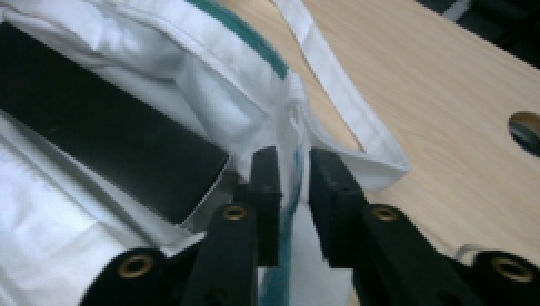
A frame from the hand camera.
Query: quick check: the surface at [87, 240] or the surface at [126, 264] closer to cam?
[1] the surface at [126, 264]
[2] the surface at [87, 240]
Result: 1
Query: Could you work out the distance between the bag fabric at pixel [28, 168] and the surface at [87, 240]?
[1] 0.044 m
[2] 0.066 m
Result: 2
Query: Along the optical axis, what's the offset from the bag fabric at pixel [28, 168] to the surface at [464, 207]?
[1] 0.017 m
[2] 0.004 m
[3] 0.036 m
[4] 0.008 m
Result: 3
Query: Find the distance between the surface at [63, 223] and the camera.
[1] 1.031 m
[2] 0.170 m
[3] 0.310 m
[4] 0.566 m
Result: 2
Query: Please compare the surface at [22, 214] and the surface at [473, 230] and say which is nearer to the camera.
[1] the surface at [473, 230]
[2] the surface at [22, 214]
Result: 2
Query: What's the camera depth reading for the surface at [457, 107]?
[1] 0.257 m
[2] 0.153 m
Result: 1
